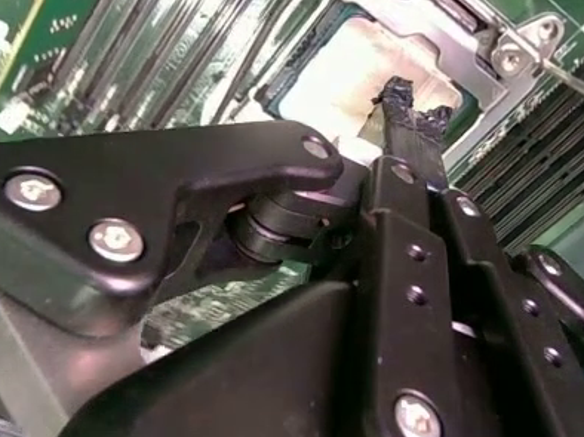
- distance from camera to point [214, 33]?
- 0.165 m
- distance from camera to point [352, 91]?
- 0.167 m
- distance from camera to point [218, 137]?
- 0.102 m
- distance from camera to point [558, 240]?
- 0.204 m
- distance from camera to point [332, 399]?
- 0.070 m
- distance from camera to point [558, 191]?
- 0.191 m
